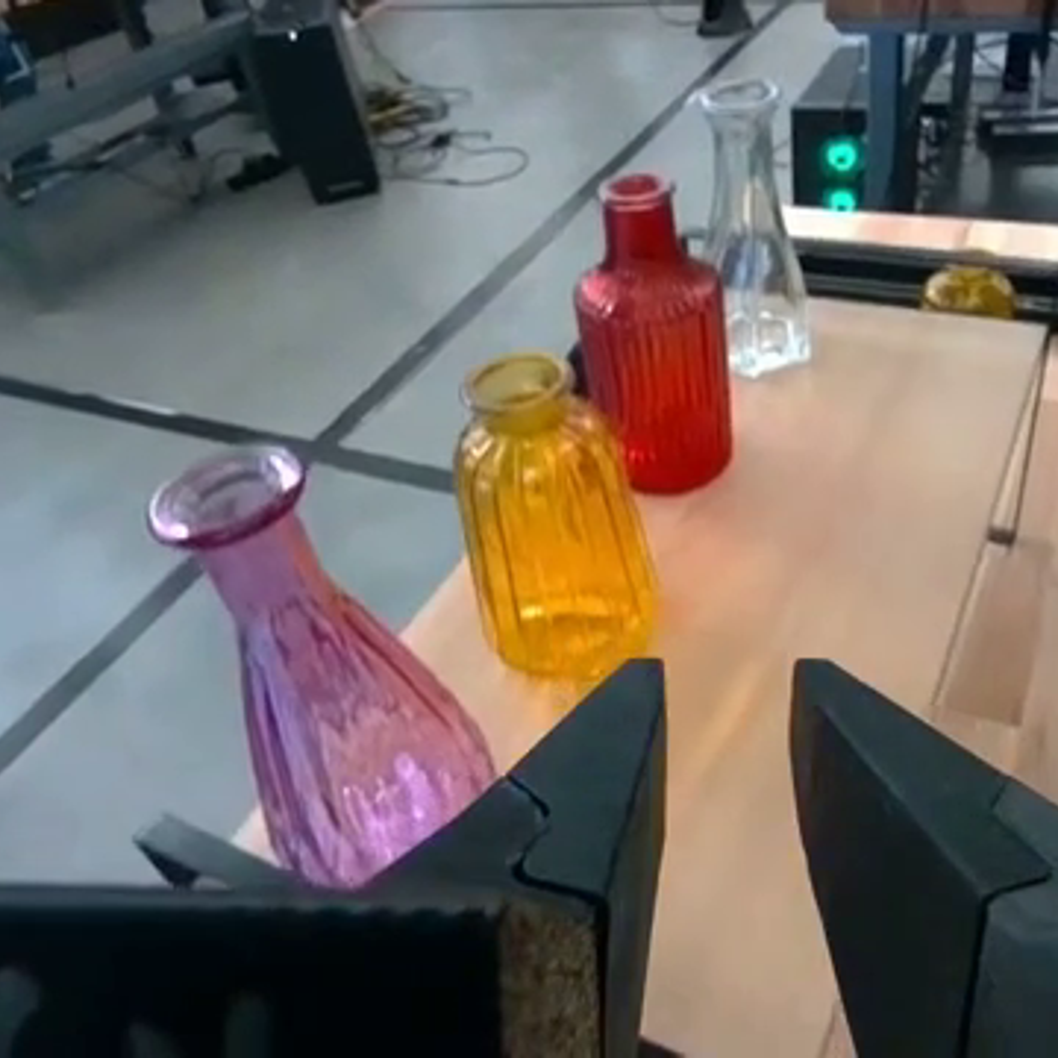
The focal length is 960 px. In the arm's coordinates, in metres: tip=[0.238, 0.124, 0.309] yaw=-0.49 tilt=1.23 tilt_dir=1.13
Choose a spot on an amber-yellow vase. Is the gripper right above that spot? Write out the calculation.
Amber-yellow vase: at (545, 501)
Spot straight below the gripper: below the picture
Gap right in the picture ≈ -0.057 m
Gap up in the picture ≈ 0.167 m
Picture right, in the arm's axes = (cos(yaw), sin(yaw)) = (cos(-0.49), sin(-0.49)) = (0.882, -0.471)
Picture up, in the arm's axes = (-sin(yaw), cos(yaw)) = (0.471, 0.882)
Move = gap right × picture right + gap up × picture up = -0.057 × (0.882, -0.471) + 0.167 × (0.471, 0.882) = (0.028, 0.174) m
Goal = tip + move = (0.238, 0.124) + (0.028, 0.174) = (0.266, 0.298) m
Distance to move = √(0.028² + 0.174²) = 0.176 m
Lined up (within 0.02 m)? 0.176 ≥ 0.02, so no
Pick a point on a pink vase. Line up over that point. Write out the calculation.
Pink vase: at (368, 753)
Spot straight below the gripper: below the picture
Gap right in the picture ≈ -0.100 m
Gap up in the picture ≈ 0.083 m
Picture right, in the arm's axes = (cos(yaw), sin(yaw)) = (cos(-0.49), sin(-0.49)) = (0.882, -0.471)
Picture up, in the arm's axes = (-sin(yaw), cos(yaw)) = (0.471, 0.882)
Move = gap right × picture right + gap up × picture up = -0.100 × (0.882, -0.471) + 0.083 × (0.471, 0.882) = (-0.049, 0.120) m
Goal = tip + move = (0.238, 0.124) + (-0.049, 0.120) = (0.189, 0.244) m
Distance to move = √((-0.049)² + 0.120²) = 0.130 m
Lined up to begin with (within 0.02 m)? 0.130 ≥ 0.02, so no
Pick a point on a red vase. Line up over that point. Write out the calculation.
Red vase: at (650, 298)
Spot straight below the gripper: below the picture
Gap right in the picture ≈ -0.022 m
Gap up in the picture ≈ 0.264 m
Picture right, in the arm's axes = (cos(yaw), sin(yaw)) = (cos(-0.49), sin(-0.49)) = (0.882, -0.471)
Picture up, in the arm's axes = (-sin(yaw), cos(yaw)) = (0.471, 0.882)
Move = gap right × picture right + gap up × picture up = -0.022 × (0.882, -0.471) + 0.264 × (0.471, 0.882) = (0.105, 0.243) m
Goal = tip + move = (0.238, 0.124) + (0.105, 0.243) = (0.343, 0.367) m
Distance to move = √(0.105² + 0.243²) = 0.265 m
Lined up to begin with (within 0.02 m)? 0.265 ≥ 0.02, so no
